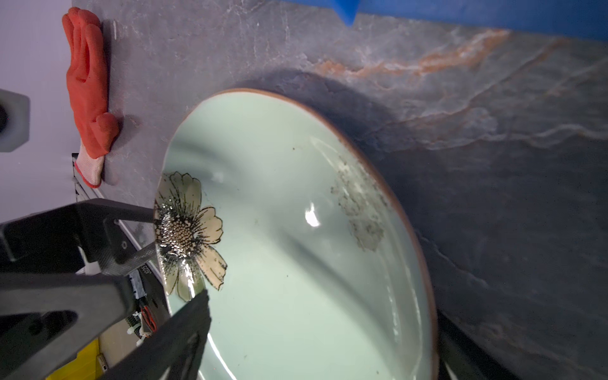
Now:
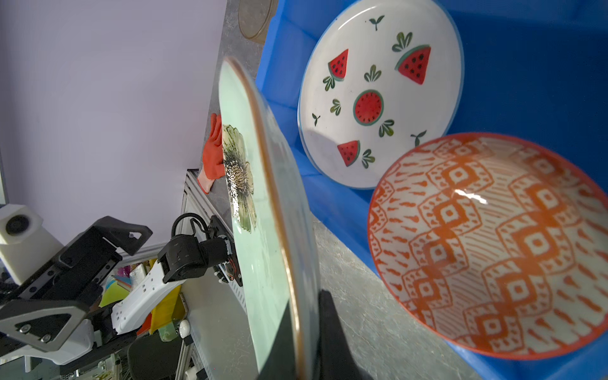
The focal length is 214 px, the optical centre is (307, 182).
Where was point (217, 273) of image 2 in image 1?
[133, 329]
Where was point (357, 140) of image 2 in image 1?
out of view
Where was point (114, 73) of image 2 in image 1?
out of view
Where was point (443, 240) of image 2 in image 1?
out of view
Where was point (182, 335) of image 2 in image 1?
out of view
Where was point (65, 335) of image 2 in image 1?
out of view
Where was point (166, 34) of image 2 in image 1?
out of view
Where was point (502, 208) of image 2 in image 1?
out of view
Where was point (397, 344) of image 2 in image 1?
out of view
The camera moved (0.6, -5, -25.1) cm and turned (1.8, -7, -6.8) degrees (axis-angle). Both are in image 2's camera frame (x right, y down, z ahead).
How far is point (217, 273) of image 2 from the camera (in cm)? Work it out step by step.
In image 1: (133, 329)
Lens distortion: small, but non-square pixels can throw off triangulation
Depth ≈ 60.4 cm
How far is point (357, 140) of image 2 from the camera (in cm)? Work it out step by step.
In image 1: out of view, so can't triangulate
Depth ≈ 27.0 cm
